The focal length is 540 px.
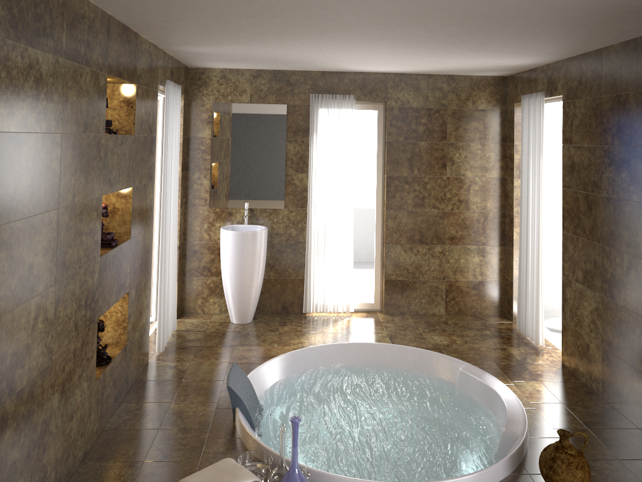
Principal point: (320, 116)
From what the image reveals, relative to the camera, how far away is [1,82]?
2.06 metres

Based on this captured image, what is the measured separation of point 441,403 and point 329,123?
2820mm

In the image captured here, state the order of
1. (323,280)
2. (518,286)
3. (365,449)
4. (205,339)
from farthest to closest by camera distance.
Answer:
(323,280) → (518,286) → (205,339) → (365,449)

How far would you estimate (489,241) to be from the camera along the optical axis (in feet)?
18.6

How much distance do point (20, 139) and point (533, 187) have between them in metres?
4.23

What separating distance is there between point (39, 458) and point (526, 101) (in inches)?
179

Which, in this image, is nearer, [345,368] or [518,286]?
[345,368]

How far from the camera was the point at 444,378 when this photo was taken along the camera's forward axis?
3.92 metres

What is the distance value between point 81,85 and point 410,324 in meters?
3.92

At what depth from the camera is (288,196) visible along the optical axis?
5586 mm

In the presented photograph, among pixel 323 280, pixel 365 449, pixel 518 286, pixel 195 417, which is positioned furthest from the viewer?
pixel 323 280

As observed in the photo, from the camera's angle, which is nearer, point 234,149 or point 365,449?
point 365,449

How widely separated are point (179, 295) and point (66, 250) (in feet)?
9.64

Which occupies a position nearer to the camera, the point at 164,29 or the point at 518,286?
the point at 164,29

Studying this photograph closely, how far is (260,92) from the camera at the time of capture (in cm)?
562

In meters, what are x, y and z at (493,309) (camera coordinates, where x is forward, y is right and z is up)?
(5.63, 1.79, -2.00)

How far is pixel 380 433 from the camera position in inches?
124

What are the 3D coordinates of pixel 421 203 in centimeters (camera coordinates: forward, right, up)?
(564, 105, -90)

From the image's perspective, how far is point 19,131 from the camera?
2.21 metres

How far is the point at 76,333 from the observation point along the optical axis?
284 centimetres

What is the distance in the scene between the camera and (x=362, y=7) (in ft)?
9.56

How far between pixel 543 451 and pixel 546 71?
10.3ft

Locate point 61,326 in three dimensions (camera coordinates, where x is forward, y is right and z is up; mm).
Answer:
(2648, -1270, -1027)
